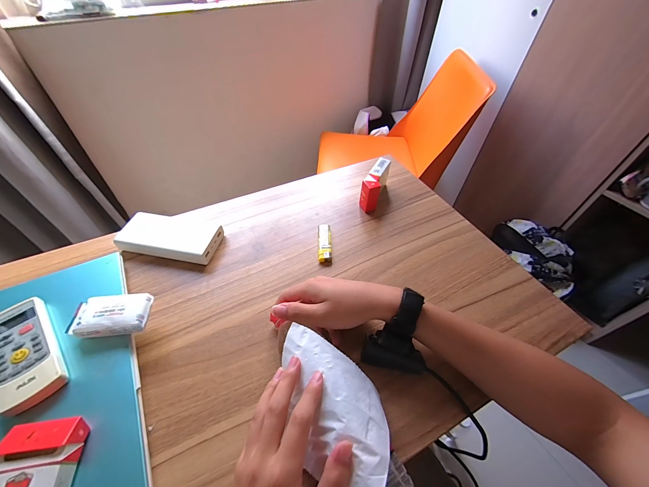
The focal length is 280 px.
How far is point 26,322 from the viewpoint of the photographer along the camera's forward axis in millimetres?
332

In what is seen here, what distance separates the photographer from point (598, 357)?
3.730 feet

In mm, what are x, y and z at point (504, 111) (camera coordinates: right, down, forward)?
(710, -519, 1094)

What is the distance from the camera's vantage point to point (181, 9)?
0.96 m

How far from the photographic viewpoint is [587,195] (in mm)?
953

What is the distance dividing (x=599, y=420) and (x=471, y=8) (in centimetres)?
136.6

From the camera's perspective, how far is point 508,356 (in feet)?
0.96

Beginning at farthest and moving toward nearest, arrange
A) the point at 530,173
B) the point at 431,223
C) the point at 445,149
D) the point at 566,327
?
1. the point at 530,173
2. the point at 445,149
3. the point at 431,223
4. the point at 566,327

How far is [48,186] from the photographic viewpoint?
2.819 feet

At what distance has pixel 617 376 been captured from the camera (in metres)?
1.11

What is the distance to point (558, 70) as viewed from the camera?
0.90 metres

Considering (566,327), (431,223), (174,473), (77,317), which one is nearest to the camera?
(174,473)

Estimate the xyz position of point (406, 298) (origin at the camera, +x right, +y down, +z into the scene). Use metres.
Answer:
(0.092, 0.062, 0.312)

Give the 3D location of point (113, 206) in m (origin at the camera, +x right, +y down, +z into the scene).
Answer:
(-0.813, -0.142, 1.067)

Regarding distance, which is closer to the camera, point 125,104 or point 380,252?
point 380,252

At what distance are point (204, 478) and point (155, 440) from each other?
0.07 meters

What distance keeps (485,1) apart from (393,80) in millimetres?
479

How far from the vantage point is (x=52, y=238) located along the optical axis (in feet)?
3.50

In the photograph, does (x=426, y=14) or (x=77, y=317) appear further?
(x=426, y=14)

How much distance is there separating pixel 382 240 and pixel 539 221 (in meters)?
1.01

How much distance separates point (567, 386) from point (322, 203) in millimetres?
424

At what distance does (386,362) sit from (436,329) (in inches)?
2.78

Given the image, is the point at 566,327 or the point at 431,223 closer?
the point at 566,327
